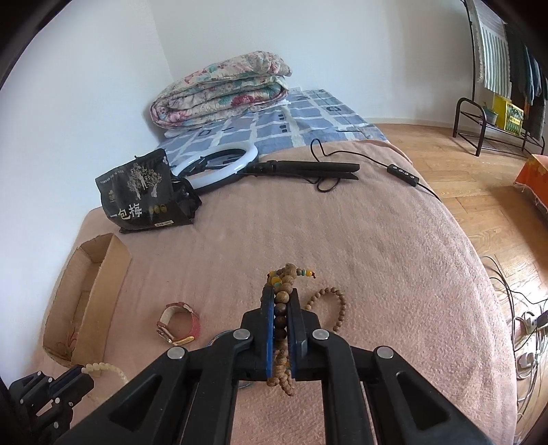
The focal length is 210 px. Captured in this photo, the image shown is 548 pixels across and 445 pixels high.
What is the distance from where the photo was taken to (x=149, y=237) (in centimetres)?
37.9

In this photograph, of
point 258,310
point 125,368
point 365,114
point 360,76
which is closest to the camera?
point 258,310

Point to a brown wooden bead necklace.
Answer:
(283, 310)

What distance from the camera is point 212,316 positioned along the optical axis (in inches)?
9.45

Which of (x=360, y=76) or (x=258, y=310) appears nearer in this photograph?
(x=258, y=310)

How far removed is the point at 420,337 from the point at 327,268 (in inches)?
5.67

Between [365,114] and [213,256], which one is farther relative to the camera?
[365,114]

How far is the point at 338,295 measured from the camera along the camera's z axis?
0.23m

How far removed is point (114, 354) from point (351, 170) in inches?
20.04

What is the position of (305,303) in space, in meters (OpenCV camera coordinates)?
(0.035, 0.075, 0.231)

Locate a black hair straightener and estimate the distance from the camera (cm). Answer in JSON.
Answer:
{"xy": [305, 169], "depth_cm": 38.9}

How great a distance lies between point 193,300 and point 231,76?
3.219 feet

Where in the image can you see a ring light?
(216, 164)

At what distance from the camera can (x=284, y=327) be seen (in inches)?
4.21

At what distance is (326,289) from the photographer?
0.765 feet

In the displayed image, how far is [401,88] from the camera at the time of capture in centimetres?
110.7

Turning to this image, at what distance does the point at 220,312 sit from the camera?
0.795ft

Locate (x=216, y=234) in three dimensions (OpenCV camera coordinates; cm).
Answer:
(-9.7, -0.5, 34.0)

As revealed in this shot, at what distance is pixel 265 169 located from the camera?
42.0cm

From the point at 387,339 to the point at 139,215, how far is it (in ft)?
1.53
